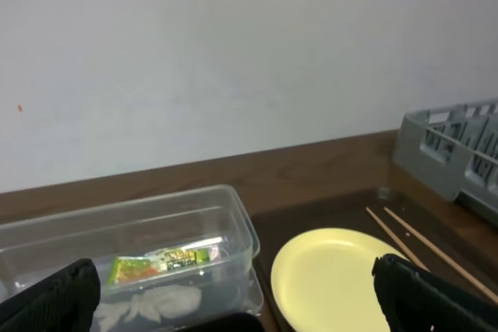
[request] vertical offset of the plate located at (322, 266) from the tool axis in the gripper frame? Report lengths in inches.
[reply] 8.9 in down
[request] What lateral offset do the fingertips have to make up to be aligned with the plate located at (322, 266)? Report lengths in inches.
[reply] 4.7 in to the right
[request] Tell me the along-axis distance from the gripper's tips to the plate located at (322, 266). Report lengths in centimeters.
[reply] 23.3 cm
